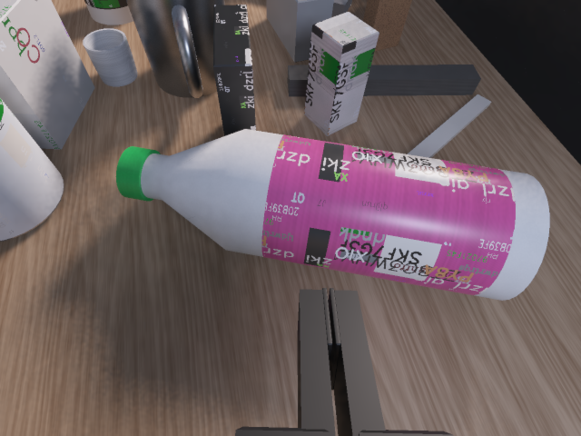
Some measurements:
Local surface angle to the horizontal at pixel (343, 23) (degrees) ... 0 deg
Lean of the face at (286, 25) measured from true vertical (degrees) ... 0 deg
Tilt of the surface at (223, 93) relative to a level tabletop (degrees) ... 90 deg
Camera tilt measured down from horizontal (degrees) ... 57 deg
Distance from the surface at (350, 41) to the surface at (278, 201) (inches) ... 4.8 inches
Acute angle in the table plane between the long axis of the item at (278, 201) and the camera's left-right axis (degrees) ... 10 deg
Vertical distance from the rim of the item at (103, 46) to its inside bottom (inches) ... 1.2 inches
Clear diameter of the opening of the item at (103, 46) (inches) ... 1.1 inches
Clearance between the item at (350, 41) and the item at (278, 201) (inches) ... 2.2 inches
